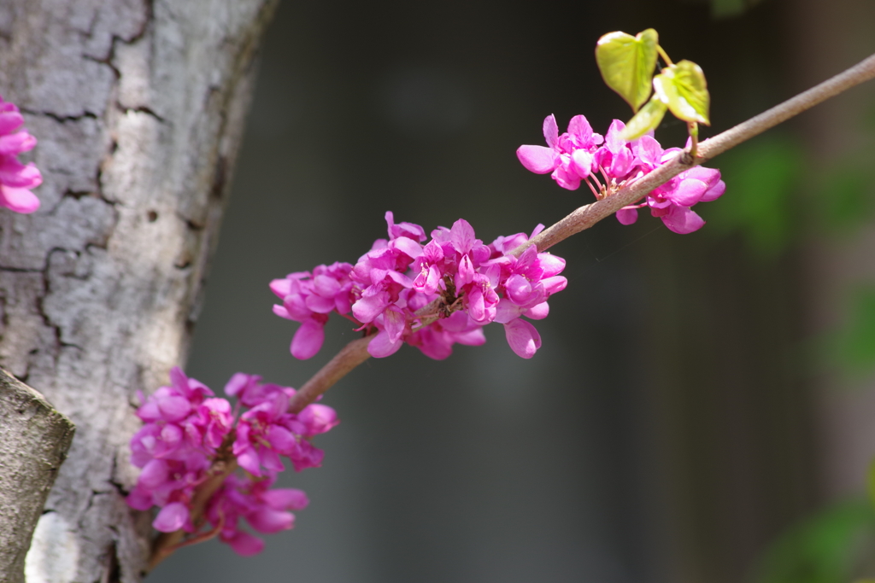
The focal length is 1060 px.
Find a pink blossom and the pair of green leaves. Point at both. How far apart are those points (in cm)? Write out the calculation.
Pink blossom: at (619, 170), depth ≈ 23.3 cm
Pair of green leaves: at (640, 77), depth ≈ 21.2 cm
Difference in the image plane ≈ 1.6 cm
Depth difference = 23.3 − 21.2 = 2.1 cm
Distance = √(difference in the image plane² + depth difference²) = √(1.6² + 2.1²) = 2.6 cm
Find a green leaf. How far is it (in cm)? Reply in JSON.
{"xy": [628, 64], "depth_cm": 21.2}
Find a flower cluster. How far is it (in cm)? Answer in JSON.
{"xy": [425, 293], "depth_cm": 21.6}
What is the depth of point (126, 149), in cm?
31.2
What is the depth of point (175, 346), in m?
0.317
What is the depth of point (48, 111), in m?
0.301
